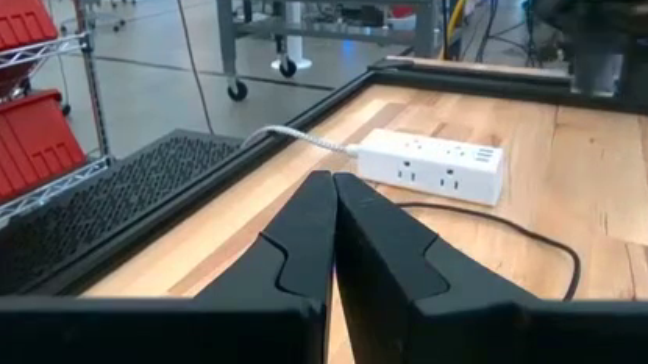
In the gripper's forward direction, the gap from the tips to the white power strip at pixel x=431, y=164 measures 32.1 centimeters.
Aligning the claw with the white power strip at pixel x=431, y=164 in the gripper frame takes 11.7 centimeters to the right and 14.8 centimeters down.
